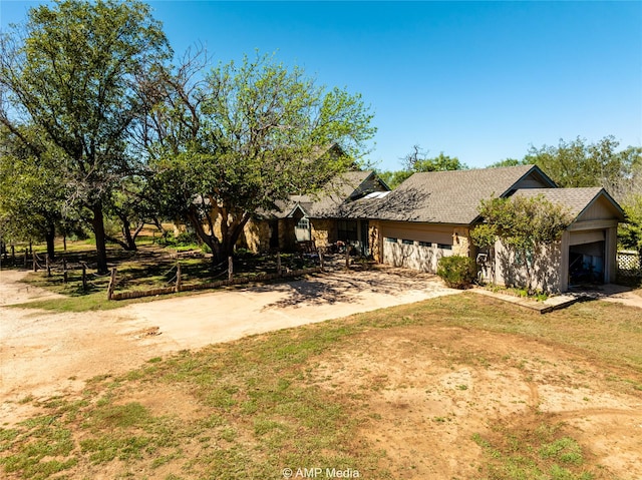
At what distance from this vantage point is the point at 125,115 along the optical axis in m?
18.7

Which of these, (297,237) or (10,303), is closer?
(10,303)

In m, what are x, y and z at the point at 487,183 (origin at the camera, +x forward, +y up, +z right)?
(19.36, 3.00, 8.87)

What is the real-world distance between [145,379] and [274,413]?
3449 mm

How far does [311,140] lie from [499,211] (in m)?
9.32

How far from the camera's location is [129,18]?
18250 millimetres

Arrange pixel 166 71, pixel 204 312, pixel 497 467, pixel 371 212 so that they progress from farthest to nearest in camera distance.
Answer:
pixel 371 212 → pixel 166 71 → pixel 204 312 → pixel 497 467

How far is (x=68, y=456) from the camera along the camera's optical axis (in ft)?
18.2

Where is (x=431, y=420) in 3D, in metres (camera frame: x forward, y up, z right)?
(6.36, -3.17, 1.95)

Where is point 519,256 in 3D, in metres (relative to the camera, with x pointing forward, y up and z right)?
(16.17, -0.72, 8.84)

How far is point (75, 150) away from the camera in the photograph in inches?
741

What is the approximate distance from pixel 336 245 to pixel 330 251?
68 centimetres

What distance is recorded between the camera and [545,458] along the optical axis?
5355 millimetres

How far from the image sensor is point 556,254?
1502 cm

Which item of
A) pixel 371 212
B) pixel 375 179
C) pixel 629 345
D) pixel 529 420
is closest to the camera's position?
pixel 529 420

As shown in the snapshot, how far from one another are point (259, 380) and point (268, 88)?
14.4m

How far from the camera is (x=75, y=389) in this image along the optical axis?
305 inches

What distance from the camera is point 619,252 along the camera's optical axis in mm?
18281

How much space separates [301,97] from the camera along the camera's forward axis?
59.1ft

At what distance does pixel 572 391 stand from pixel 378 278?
12305 millimetres

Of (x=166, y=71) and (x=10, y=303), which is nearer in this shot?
(x=10, y=303)

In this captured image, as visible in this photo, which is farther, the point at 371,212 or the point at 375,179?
the point at 375,179

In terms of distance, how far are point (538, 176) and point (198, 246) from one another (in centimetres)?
2775
